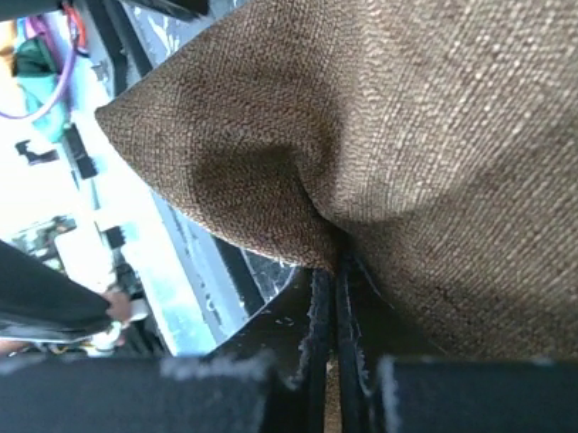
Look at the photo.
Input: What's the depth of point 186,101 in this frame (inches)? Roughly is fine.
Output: 4 inches
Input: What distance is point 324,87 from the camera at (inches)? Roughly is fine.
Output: 4 inches
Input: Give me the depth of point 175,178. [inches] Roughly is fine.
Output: 4 inches
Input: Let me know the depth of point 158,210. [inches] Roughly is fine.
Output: 17 inches
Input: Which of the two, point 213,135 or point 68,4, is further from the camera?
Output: point 68,4
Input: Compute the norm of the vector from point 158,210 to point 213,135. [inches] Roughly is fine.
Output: 13 inches
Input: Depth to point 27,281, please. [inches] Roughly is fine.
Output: 5 inches
